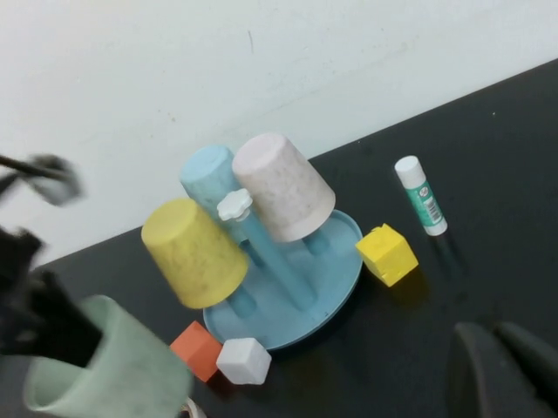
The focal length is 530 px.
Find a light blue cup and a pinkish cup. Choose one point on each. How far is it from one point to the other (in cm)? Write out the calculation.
Light blue cup: pixel (205, 173), depth ≈ 42.4 cm
Pinkish cup: pixel (284, 187), depth ≈ 39.7 cm
Offset in the image plane ≈ 6.5 cm
Depth offset = 42.4 - 39.7 = 2.7 cm
Total distance = √(offset in the image plane² + depth offset²) = √(6.5² + 2.7²) = 7.0 cm
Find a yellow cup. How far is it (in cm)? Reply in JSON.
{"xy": [193, 251], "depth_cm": 36.3}
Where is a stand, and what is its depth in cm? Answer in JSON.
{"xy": [345, 275], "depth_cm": 42.3}
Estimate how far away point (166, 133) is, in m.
0.60
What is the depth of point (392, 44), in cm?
50.4
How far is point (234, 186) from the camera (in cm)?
42.4
